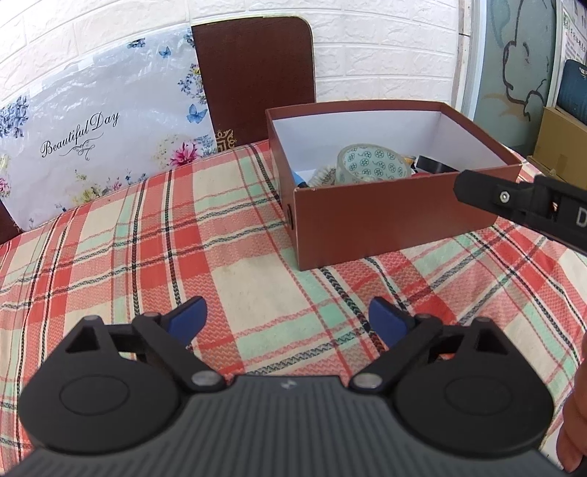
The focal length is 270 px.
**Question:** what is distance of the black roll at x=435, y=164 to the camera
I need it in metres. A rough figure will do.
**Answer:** Roughly 0.31 metres from the viewpoint.

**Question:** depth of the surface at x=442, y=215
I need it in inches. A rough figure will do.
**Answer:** 10 inches from the camera.

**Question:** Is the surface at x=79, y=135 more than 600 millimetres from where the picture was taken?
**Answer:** Nope.

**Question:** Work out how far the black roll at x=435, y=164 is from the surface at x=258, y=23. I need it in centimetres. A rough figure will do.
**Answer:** Best guess: 36 centimetres.

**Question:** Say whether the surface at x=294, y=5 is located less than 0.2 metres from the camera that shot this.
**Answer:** Nope.

